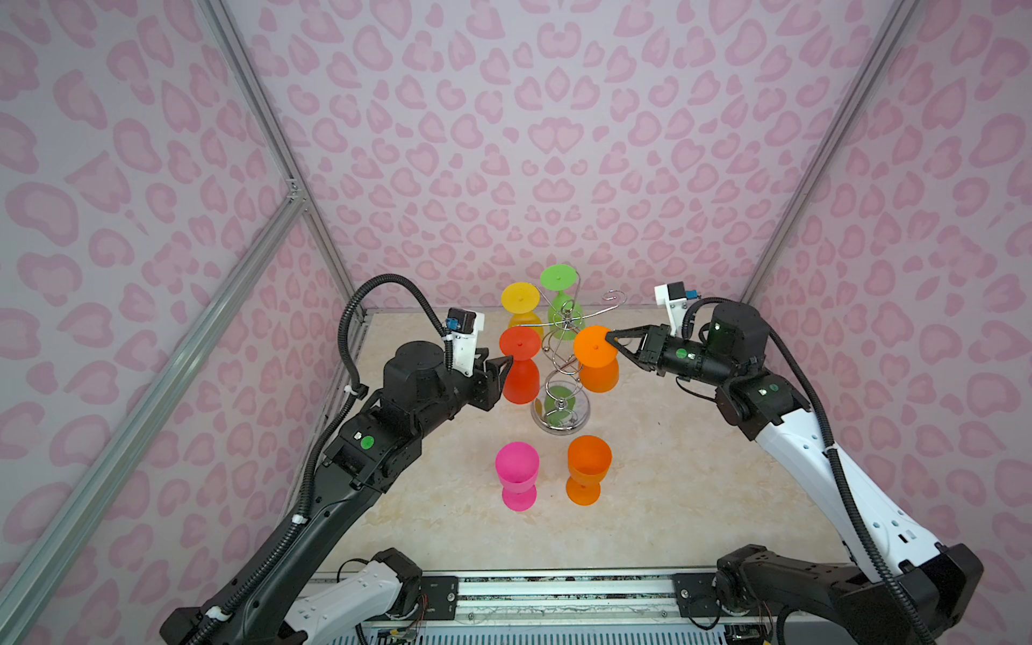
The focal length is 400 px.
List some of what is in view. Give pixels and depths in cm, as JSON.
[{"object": "pink wine glass", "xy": [517, 463], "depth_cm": 82.7}]
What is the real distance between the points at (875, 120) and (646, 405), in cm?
74.6
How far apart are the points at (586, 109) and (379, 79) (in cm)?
42.3
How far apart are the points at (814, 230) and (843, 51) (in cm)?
36.1
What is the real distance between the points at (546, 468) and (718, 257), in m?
0.751
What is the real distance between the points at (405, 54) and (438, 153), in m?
0.190
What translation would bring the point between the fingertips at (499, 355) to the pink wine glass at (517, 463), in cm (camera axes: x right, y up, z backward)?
2.4, -22.8, -16.3
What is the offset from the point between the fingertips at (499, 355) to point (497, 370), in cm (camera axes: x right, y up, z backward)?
0.3, -2.0, 8.0
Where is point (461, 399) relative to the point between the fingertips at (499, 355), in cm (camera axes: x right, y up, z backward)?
-4.3, -5.8, 10.9
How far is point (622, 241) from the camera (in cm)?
109.0
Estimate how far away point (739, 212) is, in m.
1.023
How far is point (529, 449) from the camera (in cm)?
76.7
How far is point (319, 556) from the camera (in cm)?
42.2
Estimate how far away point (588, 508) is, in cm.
85.9
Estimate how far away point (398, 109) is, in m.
0.841
